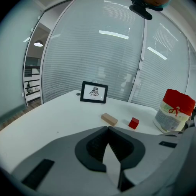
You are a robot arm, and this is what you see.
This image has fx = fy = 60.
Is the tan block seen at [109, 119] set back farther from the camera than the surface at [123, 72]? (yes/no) No
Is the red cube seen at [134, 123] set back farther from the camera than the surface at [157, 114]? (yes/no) No
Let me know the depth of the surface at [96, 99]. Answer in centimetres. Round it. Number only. 33
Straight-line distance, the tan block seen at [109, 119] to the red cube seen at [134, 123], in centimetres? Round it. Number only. 9
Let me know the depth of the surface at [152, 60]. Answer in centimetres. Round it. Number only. 34
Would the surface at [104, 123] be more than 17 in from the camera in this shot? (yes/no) No
